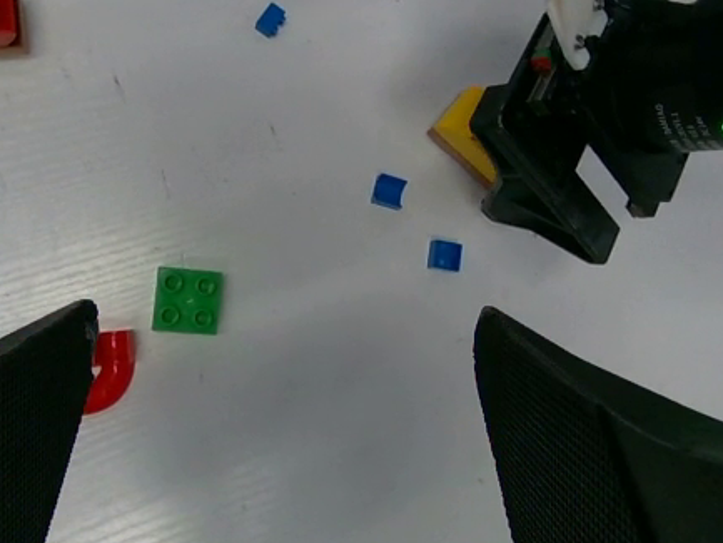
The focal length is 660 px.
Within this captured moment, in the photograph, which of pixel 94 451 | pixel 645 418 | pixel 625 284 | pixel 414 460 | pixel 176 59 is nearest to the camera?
pixel 645 418

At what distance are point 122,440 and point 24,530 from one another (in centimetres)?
22.3

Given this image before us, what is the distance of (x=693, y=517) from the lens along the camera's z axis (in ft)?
0.221

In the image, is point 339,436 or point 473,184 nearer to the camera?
point 339,436

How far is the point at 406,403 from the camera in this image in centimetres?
36.3

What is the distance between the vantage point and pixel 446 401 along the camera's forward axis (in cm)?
36.9

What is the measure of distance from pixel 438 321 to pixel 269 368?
0.098 meters

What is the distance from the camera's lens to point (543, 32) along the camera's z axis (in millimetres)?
259

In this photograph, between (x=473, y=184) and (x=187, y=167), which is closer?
(x=187, y=167)

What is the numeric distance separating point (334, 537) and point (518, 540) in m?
0.247

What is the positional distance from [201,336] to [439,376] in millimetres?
133

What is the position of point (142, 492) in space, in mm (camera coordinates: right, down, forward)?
(-109, 110, 323)

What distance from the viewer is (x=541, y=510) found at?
4.31 inches

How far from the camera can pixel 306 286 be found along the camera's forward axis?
1.155 ft

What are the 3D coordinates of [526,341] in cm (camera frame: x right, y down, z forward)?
(3.0, 1.3, 12.2)

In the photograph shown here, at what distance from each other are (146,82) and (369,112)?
0.124 metres

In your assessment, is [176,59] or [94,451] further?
[176,59]

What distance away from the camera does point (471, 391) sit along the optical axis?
374 mm

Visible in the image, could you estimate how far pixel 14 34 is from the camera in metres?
0.293

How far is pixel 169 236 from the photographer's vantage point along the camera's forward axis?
1.096 ft

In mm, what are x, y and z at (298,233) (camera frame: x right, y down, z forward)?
(-35, -21, 353)

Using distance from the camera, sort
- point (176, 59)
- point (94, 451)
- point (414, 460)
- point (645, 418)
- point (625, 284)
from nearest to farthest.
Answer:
point (645, 418), point (94, 451), point (176, 59), point (414, 460), point (625, 284)

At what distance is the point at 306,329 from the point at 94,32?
7.65 inches
